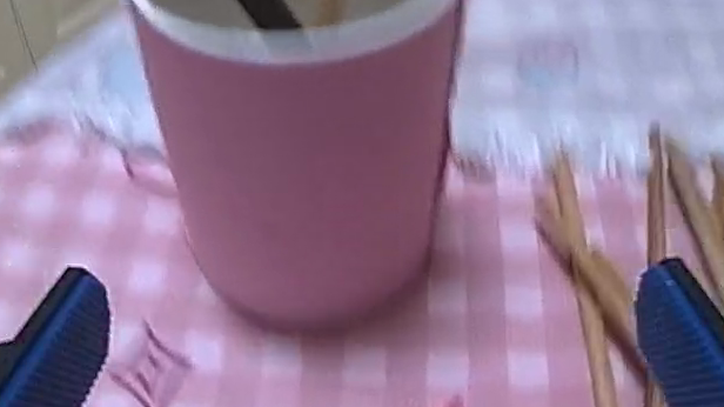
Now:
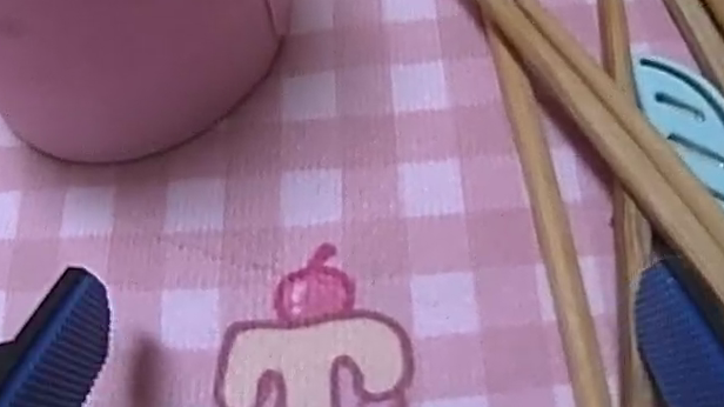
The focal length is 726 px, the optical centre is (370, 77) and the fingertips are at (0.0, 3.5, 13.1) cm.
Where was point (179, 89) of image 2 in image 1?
[369, 286]
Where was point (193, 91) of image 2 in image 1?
[376, 287]
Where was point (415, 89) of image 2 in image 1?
[520, 301]
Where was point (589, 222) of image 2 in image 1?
[628, 400]
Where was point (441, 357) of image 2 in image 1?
out of view
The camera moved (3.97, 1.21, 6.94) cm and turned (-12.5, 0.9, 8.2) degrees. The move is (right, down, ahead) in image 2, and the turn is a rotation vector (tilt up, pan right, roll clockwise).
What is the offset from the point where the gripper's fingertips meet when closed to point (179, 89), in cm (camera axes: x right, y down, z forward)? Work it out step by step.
Match in image 1: (369, 286)
Lens distortion: small
Without the rotation = (369, 286) rotated by (12.5, -0.9, -8.2) degrees = (375, 122)
Shift in x = 375 − 179 = 196 px
Pixels from centre = 375 − 370 = 5 px
Depth = (focal length × move right − pixels from centre × move ahead) / shift = (726 × 3.97 − 5 × 6.94) / 196 = (2882.22 − 34.7) / 196 = 2847.52 / 196 = 14.5 cm
Right of the camera = (x − centre x) × depth / focal length = (179 − 370) × 14.5 / 726 = -3.8 cm
Down from the camera = (y − centre y) × depth / focal length = (89 − 77) × 14.5 / 726 = 0.2 cm
From the fingertips = (right, down, depth) − fingertips = (-3.8, 0.2, 14.5) − (0.0, 3.5, 13.1) = (-3.8, -3.3, 1.4) cm
Is that point where the fingertips would close? no
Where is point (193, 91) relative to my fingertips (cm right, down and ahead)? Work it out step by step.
Match in image 1: (376, 287)
Lens distortion: small
Without the rotation = (376, 287) rotated by (12.5, -0.9, -8.2) degrees = (382, 122)
Shift in x = 382 − 193 = 189 px
Pixels from centre = 382 − 370 = 12 px
Depth = (focal length × move right − pixels from centre × move ahead) / shift = (726 × 3.97 − 12 × 6.94) / 189 = (2882.22 − 83.28) / 189 = 2798.94 / 189 = 14.8 cm
Right of the camera = (x − centre x) × depth / focal length = (193 − 370) × 14.8 / 726 = -3.6 cm
Down from the camera = (y − centre y) × depth / focal length = (91 − 77) × 14.8 / 726 = 0.3 cm
From the fingertips = (right, down, depth) − fingertips = (-3.6, 0.3, 14.8) − (0.0, 3.5, 13.1) = (-3.6, -3.2, 1.7) cm
Is that point where the fingertips would close? no
